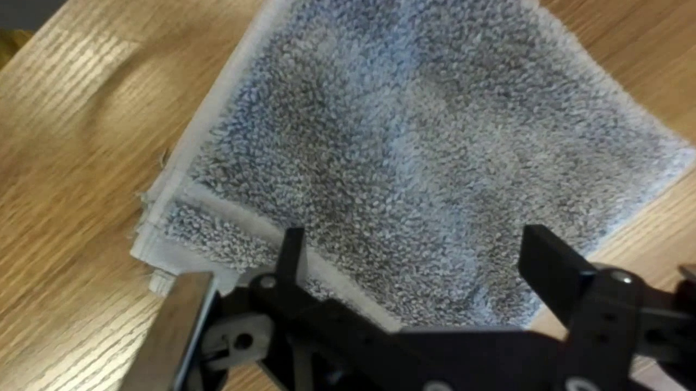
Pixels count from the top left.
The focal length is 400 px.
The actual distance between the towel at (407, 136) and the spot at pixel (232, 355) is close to 11.0 cm.
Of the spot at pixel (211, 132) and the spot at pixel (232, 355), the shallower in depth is the spot at pixel (232, 355).
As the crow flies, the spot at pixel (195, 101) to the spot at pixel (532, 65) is 14.2 cm.
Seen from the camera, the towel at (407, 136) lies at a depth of 17.3 cm.
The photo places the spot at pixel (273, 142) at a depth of 16.2 cm.
